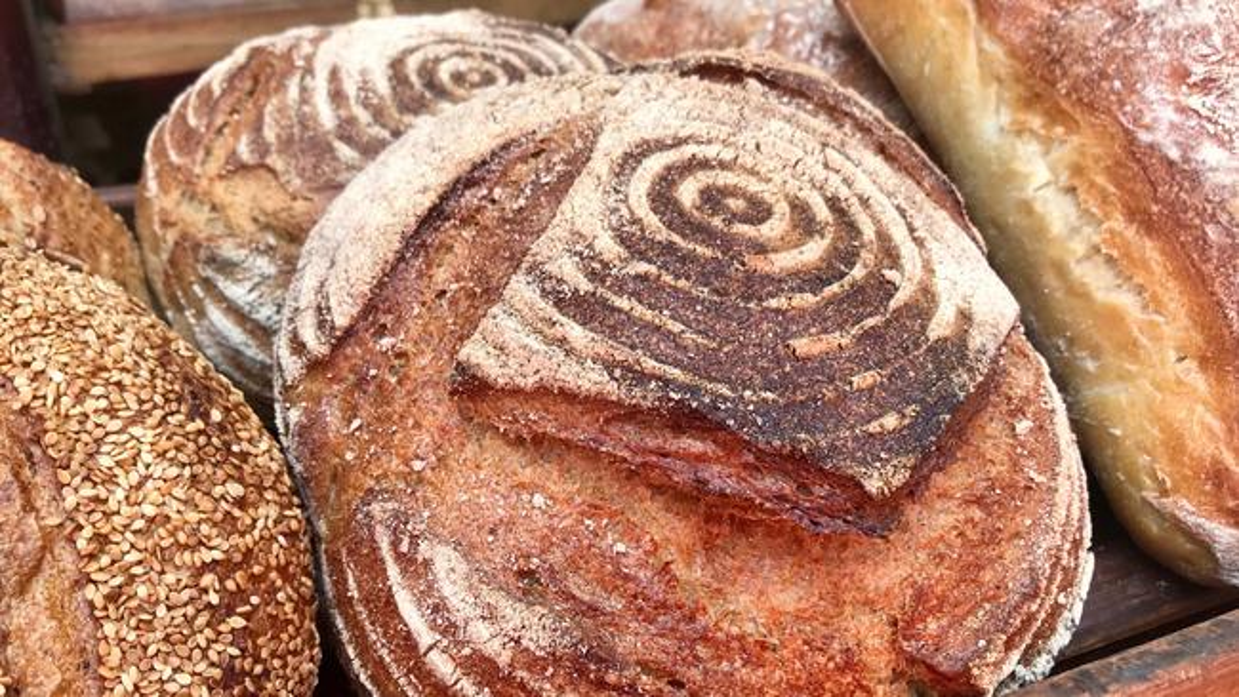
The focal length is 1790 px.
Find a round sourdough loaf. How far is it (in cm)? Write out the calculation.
Pixel: (302, 157)
Opposite edges: (153, 282), (477, 12)
Span in the image = sqrt((477 - 153)**2 + (282 - 12)**2) = 422 px
True span ~ 18.0 cm
Depth = focal length * true span / span in the image = 1790 * 18.0 / 422 = 76.4 cm
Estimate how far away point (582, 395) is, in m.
0.59
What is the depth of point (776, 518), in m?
0.60
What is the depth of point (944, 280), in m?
0.65
